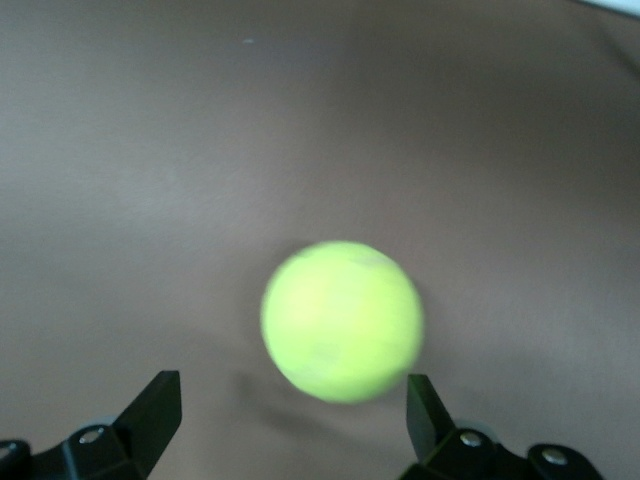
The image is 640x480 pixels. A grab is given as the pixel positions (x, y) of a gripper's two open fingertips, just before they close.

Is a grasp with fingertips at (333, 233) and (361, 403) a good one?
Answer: Yes

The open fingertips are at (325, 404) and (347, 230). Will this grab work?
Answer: Yes

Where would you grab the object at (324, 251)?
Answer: [[252, 317], [435, 317]]

